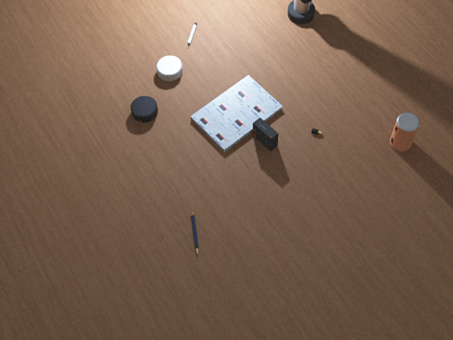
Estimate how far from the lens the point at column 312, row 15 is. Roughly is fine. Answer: 2.3 m.
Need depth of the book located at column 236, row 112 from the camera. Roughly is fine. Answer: 2.1 m.
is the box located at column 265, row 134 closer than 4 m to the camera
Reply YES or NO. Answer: YES.
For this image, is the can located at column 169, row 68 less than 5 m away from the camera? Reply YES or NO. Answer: YES.
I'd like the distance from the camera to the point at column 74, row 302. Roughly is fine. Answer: 1.8 m.
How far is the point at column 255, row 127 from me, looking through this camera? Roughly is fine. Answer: 2.0 m.
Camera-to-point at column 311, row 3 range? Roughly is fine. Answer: 2.3 m.
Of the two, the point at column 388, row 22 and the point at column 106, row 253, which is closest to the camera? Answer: The point at column 106, row 253.
